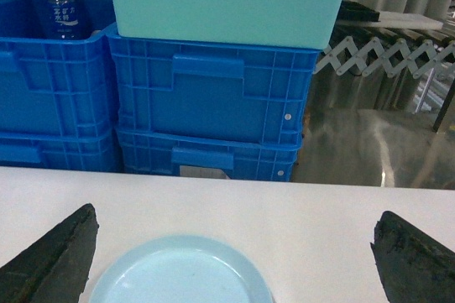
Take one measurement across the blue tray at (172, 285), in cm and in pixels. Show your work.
Actual size ≈ 18.5 cm
Edge pixels: (95, 285), (266, 285)
Size in pixels = 266 - 95 = 171 px
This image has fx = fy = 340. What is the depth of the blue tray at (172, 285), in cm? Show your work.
Depth = focal length × actual size / size in pixels = 340 × 18.5 / 171 = 36.8 cm
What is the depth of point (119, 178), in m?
0.544
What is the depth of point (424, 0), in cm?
188.1
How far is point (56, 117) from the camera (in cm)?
52.6
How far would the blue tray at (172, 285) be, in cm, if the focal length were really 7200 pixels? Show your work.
Depth = focal length × actual size / size in pixels = 7200 × 18.5 / 171 = 778.9 cm
